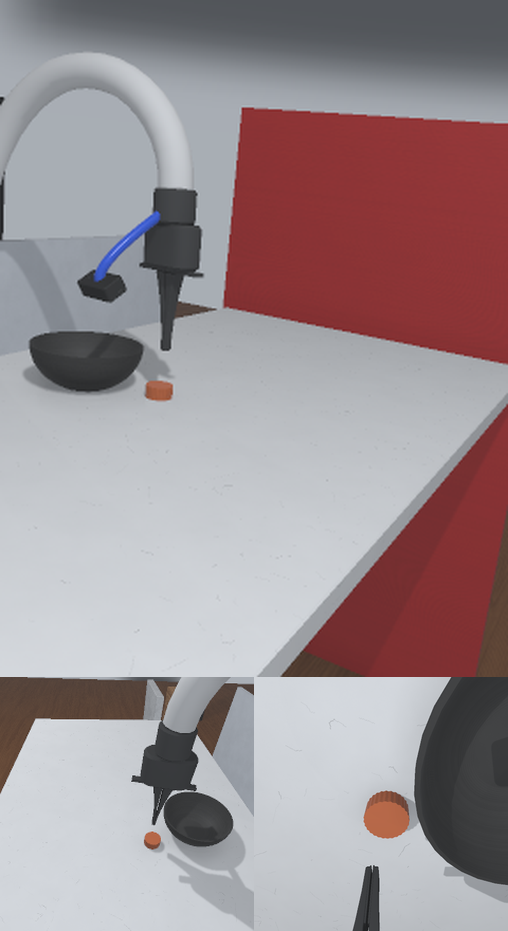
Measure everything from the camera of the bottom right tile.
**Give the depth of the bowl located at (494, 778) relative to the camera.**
0.156 m

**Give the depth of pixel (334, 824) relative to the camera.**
0.198 m

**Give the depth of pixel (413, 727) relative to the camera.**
0.145 m

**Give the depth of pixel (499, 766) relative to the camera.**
0.151 m

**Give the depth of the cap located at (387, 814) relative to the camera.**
0.165 m

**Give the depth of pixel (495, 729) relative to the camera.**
0.137 m

